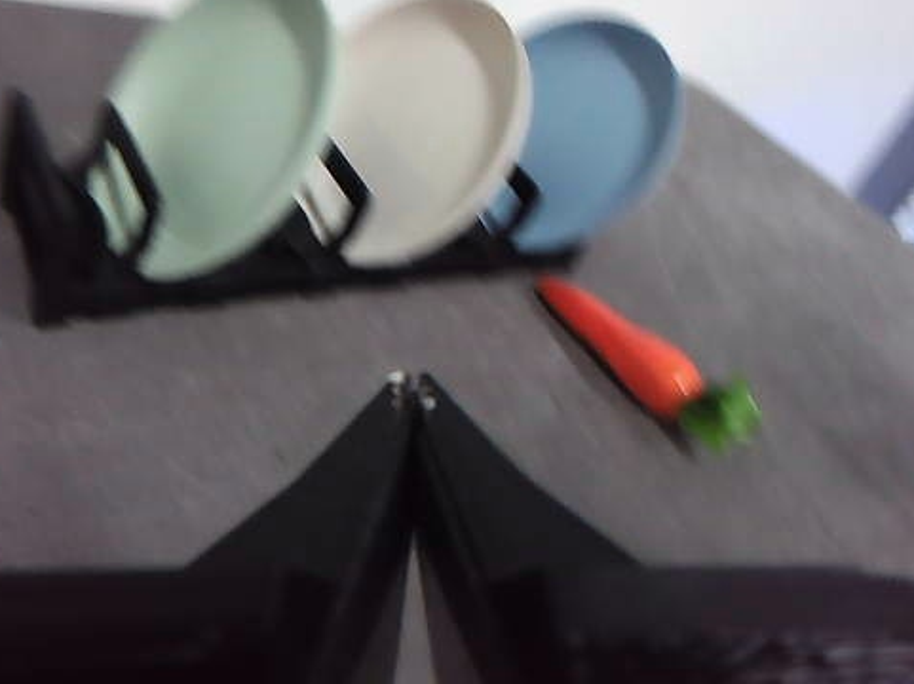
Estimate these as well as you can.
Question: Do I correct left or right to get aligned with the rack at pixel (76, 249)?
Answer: left

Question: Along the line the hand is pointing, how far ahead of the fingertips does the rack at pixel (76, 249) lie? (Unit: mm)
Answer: 339 mm

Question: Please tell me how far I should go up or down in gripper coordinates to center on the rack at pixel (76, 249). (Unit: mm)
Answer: down by 111 mm

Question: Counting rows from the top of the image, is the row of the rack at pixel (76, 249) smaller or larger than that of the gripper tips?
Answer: smaller

